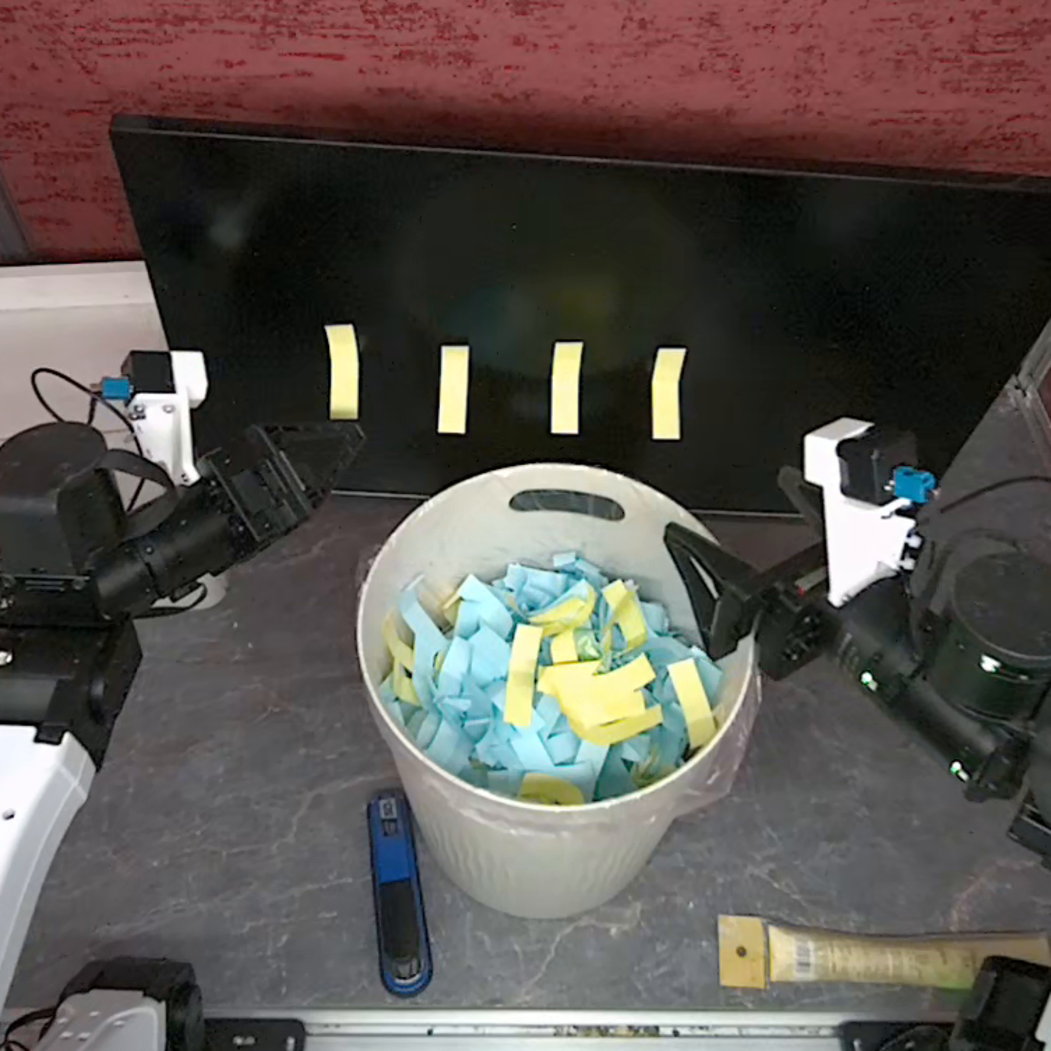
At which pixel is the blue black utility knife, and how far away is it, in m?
(394, 852), 0.830 m
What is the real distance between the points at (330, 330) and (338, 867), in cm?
46.0
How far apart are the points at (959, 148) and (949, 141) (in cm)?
1.7
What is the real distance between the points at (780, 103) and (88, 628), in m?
0.806
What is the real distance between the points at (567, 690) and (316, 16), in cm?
64.9
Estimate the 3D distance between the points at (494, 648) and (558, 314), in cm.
34.3
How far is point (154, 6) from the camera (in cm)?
93.1
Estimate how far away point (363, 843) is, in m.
0.863
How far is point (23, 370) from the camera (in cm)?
63.4
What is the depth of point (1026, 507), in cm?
110.3
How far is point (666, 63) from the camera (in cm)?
96.8
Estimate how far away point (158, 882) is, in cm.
84.5
